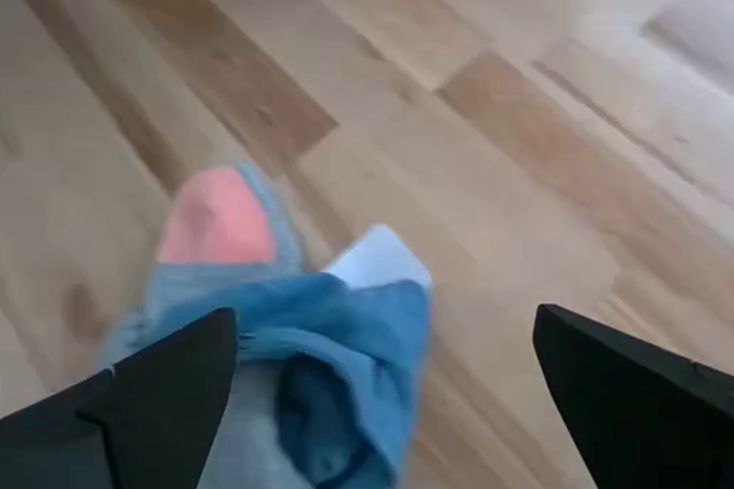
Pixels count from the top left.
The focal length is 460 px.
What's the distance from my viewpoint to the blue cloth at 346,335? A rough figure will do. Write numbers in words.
six inches

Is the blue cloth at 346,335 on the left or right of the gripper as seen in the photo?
left

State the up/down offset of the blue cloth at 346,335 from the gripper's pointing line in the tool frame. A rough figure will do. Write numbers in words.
one inch down

